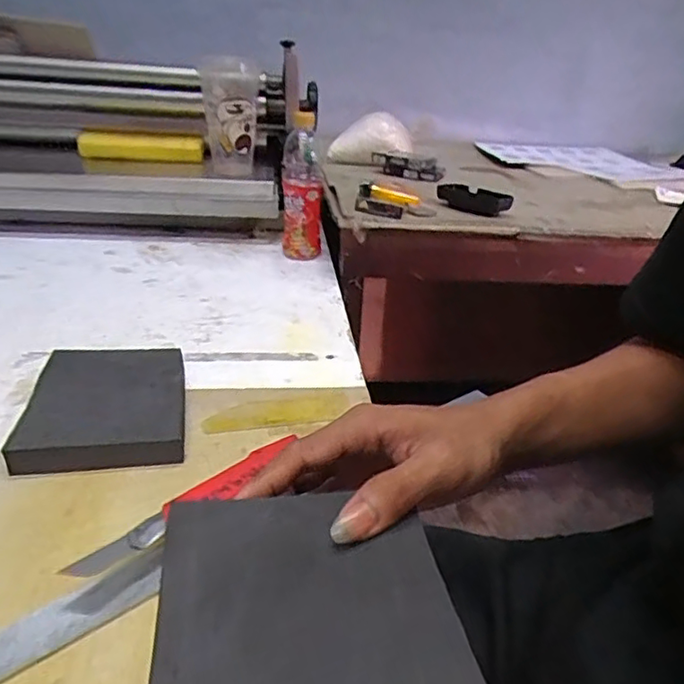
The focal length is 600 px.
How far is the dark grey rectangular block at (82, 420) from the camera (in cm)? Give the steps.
Edges: (5, 442), (185, 442)
Real size: about 14.7 cm
Apparent size = 185 - 5 = 180 px
Distance from the camera = focal length * real size / apparent size = 600 * 14.7 / 180 = 49.0 cm
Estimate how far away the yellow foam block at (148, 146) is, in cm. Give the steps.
Edges: (76, 145), (204, 150)
Real size: about 21.8 cm
Apparent size = sqrt((204 - 76)^2 + (150 - 145)^2) = 128 px
Distance from the camera = focal length * real size / apparent size = 600 * 21.8 / 128 = 102.2 cm
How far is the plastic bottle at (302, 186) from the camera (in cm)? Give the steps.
Edges: (301, 128), (301, 260)
Real size: about 18.9 cm
Apparent size = 260 - 128 = 132 px
Distance from the camera = focal length * real size / apparent size = 600 * 18.9 / 132 = 85.9 cm
